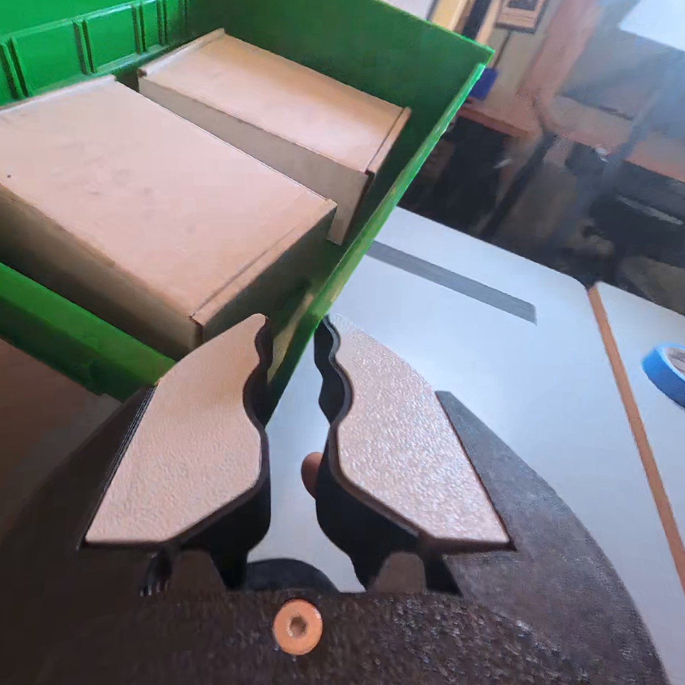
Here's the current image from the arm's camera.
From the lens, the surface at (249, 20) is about 29.3 cm away.
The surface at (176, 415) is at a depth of 8.3 cm.
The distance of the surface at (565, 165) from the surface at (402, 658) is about 219.6 cm.
